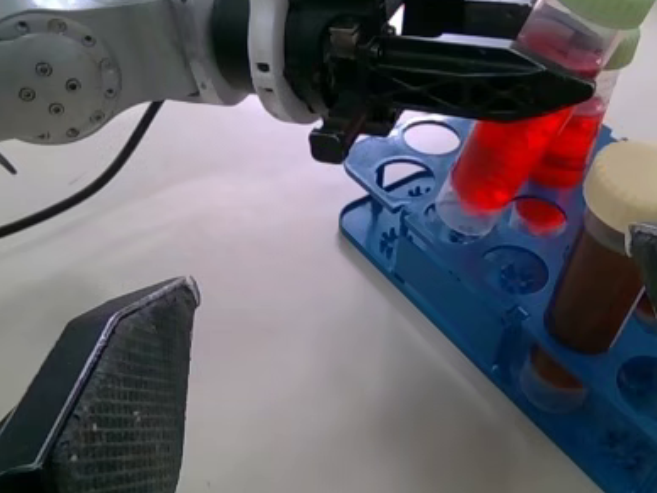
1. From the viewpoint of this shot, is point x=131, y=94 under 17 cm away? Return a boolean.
false
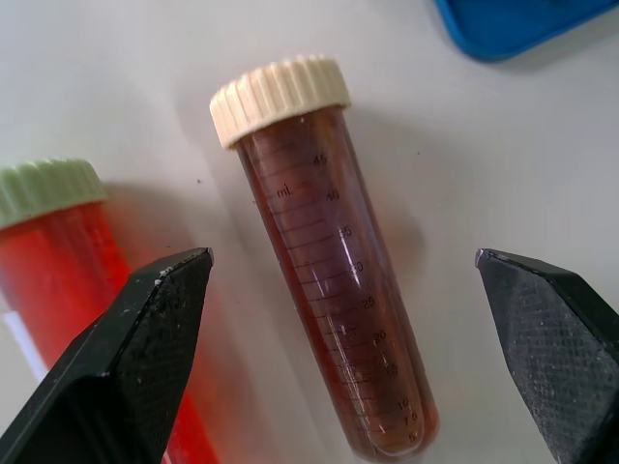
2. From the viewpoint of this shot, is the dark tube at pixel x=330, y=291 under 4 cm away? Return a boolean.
false
